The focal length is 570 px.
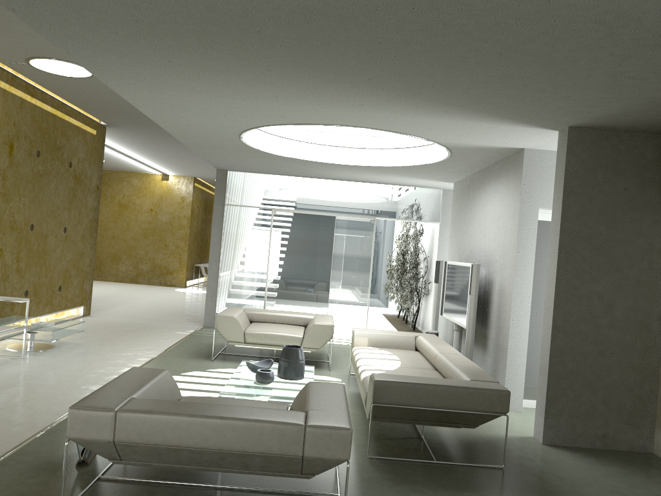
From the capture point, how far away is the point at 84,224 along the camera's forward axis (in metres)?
9.46

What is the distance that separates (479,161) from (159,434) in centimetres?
519

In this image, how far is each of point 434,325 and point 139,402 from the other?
594 cm

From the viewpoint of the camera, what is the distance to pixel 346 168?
27.5ft

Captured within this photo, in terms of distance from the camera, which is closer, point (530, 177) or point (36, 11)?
point (36, 11)

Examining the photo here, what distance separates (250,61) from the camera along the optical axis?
12.6ft

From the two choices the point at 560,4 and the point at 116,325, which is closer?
the point at 560,4

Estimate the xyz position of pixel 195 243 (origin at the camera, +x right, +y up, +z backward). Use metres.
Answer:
(-4.22, 0.15, -17.85)

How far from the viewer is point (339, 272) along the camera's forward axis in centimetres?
980

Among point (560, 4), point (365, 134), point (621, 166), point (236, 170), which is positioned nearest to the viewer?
point (560, 4)

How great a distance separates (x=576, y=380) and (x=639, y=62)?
8.89ft

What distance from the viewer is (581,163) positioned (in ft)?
15.9

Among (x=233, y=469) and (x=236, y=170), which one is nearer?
(x=233, y=469)

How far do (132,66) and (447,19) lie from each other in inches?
94.5

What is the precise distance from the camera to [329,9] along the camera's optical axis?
2.90 meters

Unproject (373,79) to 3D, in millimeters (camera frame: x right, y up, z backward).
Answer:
(301, 1177, -4008)

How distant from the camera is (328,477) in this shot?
3.75m

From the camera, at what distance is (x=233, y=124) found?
5.94 metres

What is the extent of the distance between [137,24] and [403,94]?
1.95 metres

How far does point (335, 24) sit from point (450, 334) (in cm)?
611

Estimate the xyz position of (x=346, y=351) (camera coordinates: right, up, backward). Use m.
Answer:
(0.25, -1.54, -8.58)

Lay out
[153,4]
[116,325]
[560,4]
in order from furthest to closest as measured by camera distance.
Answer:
1. [116,325]
2. [153,4]
3. [560,4]

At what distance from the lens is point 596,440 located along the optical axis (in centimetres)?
485
